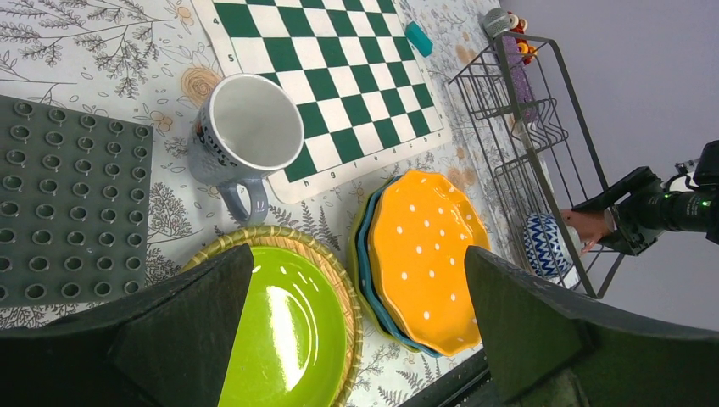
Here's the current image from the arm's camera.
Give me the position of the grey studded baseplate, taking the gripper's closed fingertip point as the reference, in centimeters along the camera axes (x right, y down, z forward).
(-18.4, -2.1, 8.0)

